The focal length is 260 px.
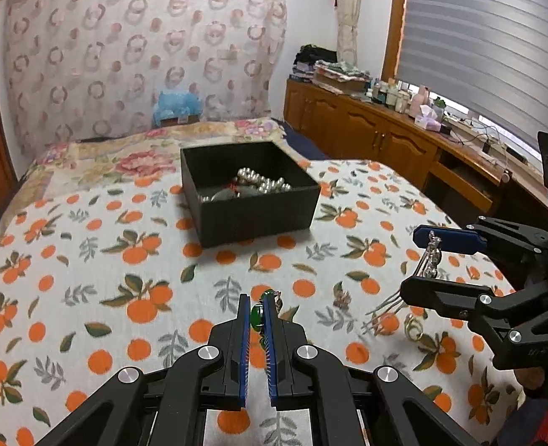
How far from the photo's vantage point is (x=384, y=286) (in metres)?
0.244

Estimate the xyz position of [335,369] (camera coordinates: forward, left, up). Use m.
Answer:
(0.068, -0.019, -0.044)

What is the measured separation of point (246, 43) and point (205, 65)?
0.379 metres

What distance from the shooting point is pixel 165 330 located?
175mm

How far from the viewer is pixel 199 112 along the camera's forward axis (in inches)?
71.82

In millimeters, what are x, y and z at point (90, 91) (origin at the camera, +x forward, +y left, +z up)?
(1394, 1347, 1019)

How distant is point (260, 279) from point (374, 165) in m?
0.376

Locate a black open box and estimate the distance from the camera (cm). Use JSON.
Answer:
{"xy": [254, 203], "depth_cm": 24.0}

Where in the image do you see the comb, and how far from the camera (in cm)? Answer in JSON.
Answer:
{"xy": [431, 256], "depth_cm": 14.0}

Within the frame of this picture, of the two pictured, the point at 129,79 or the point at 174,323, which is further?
the point at 129,79

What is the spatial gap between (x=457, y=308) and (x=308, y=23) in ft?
8.339

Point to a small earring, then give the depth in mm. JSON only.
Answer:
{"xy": [343, 297], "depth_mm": 227}

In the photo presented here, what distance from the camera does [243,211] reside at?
24.0 centimetres

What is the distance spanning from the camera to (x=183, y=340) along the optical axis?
17.2 cm

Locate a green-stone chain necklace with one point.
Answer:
[257,317]

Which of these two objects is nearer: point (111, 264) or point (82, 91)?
point (111, 264)

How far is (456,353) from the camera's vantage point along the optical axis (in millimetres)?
184

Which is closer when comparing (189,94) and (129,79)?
(129,79)

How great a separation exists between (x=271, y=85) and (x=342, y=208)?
2152mm

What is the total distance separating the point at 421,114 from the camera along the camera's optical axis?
125.6cm

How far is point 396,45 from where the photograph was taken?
4.965 feet
